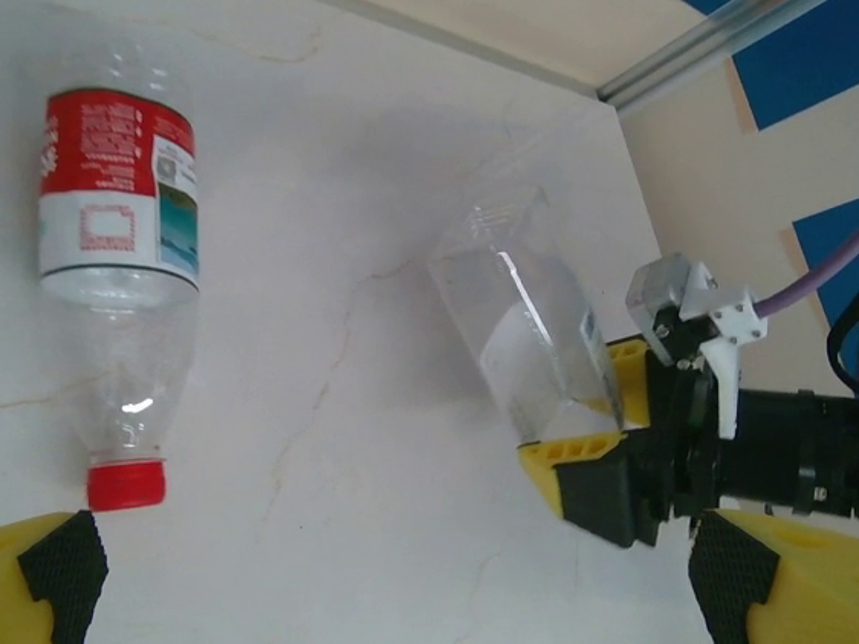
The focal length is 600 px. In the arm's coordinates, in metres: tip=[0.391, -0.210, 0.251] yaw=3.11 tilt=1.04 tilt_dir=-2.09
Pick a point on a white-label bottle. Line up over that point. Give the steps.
White-label bottle: at (528, 341)
Spot straight below the gripper: (64, 567)
Gap right in the picture ≈ 0.179 m
Gap up in the picture ≈ 0.109 m
Picture right, in the arm's axes = (cos(yaw), sin(yaw)) = (cos(3.11), sin(3.11)) = (-1.000, 0.032)
Picture up, in the arm's axes = (-sin(yaw), cos(yaw)) = (-0.032, -1.000)
Move = gap right × picture right + gap up × picture up = 0.179 × (-1.000, 0.032) + 0.109 × (-0.032, -1.000) = (-0.182, -0.103) m
Goal = tip + move = (0.391, -0.210) + (-0.182, -0.103) = (0.209, -0.313) m
Distance to move = √((-0.182)² + (-0.103)²) = 0.209 m
Lined up already (within 0.02 m)? 0.209 ≥ 0.02, so no
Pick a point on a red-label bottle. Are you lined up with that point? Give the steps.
Red-label bottle: at (119, 257)
Spot straight below the gripper: (64, 567)
Gap right in the picture ≈ -0.014 m, after correcting for the viewing angle (in raw pixels, the point is right of the landing spot)
Gap up in the picture ≈ 0.123 m
Picture right, in the arm's axes = (cos(yaw), sin(yaw)) = (cos(3.11), sin(3.11)) = (-1.000, 0.032)
Picture up, in the arm's axes = (-sin(yaw), cos(yaw)) = (-0.032, -1.000)
Move = gap right × picture right + gap up × picture up = -0.014 × (-1.000, 0.032) + 0.123 × (-0.032, -1.000) = (0.010, -0.123) m
Goal = tip + move = (0.391, -0.210) + (0.010, -0.123) = (0.401, -0.333) m
Distance to move = √(0.010² + (-0.123)²) = 0.123 m
Lined up (within 0.02 m)? 0.123 ≥ 0.02, so no
